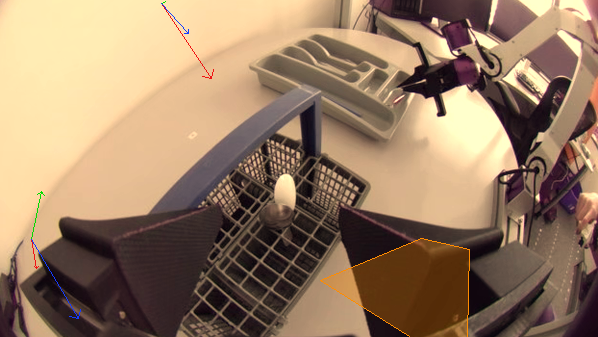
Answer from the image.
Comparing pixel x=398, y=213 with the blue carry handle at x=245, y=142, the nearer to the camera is the blue carry handle at x=245, y=142.
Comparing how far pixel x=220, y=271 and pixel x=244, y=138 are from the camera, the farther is pixel x=220, y=271.
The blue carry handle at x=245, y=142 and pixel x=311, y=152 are 118 mm apart.
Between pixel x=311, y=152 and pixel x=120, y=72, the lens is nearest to pixel x=311, y=152.
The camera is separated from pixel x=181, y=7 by 430 mm.
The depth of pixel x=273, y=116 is 131 mm.
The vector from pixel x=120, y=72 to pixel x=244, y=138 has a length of 572 mm.
